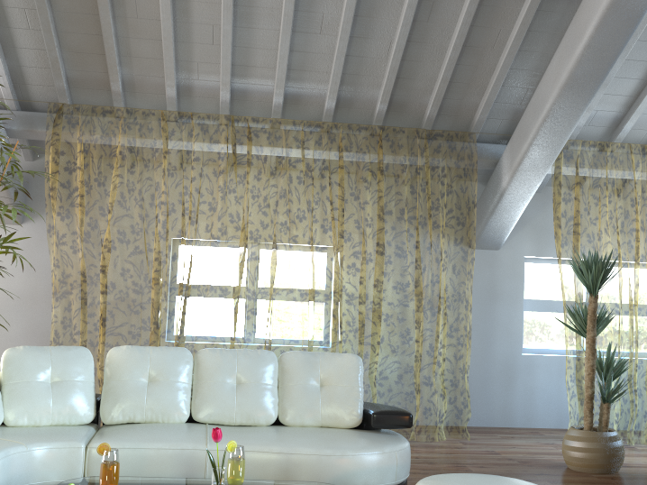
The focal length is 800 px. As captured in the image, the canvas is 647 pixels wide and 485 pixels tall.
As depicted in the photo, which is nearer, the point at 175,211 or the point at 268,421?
the point at 268,421

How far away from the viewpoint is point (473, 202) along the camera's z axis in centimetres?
1263

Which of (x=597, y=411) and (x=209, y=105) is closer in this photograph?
(x=209, y=105)

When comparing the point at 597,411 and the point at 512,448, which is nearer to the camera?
the point at 512,448

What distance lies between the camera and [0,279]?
7.03m

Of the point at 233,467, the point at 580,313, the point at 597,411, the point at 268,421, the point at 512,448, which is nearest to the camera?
the point at 233,467

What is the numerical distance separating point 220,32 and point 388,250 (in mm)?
6908

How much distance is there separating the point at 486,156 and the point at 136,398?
12.6ft

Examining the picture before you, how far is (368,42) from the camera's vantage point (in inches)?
235

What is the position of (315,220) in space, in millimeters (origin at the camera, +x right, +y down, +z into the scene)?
(-118, -344, 12417)

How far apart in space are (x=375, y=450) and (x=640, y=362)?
32.3ft

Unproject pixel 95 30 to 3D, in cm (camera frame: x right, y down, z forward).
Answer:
(-167, -156, 585)

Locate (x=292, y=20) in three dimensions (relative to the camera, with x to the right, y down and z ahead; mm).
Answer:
(-222, -1591, 5696)

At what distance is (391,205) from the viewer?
12.5 metres

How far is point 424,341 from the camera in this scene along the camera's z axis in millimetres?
11756

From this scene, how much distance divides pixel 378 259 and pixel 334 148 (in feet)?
15.6

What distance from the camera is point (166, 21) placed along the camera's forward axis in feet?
18.7

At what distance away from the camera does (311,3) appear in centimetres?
564

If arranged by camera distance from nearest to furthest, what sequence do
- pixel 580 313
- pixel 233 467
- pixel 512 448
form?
1. pixel 233 467
2. pixel 580 313
3. pixel 512 448

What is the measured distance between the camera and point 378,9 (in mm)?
5695

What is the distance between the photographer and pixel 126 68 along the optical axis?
6.20 meters

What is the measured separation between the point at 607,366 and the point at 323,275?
691 cm

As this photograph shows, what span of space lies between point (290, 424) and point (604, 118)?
4.04 meters
